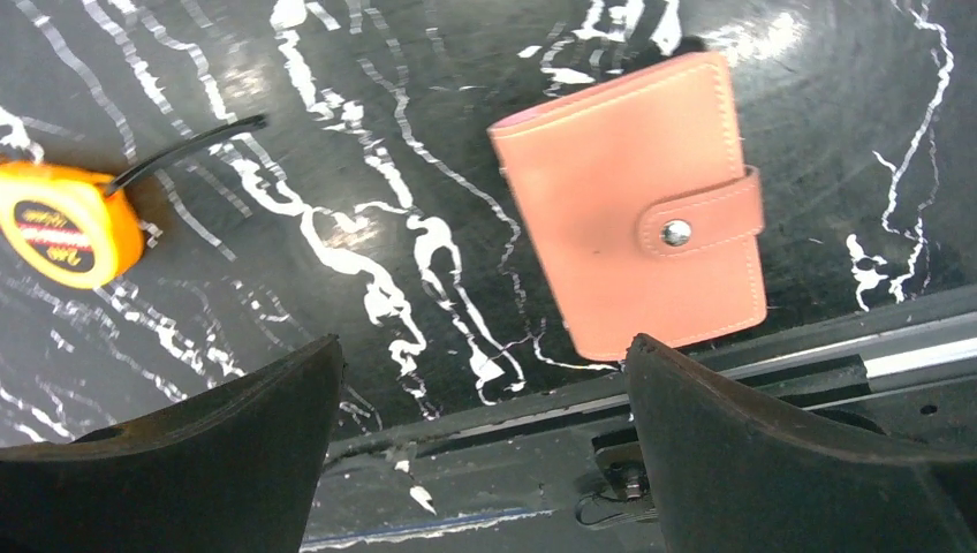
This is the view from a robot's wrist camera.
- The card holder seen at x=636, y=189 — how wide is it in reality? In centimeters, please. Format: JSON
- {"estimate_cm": 8}
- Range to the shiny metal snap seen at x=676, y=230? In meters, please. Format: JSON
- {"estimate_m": 0.17}
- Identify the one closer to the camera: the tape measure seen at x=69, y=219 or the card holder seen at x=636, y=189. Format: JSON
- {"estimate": "card holder"}
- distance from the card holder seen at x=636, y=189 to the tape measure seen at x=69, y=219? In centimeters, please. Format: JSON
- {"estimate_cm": 24}
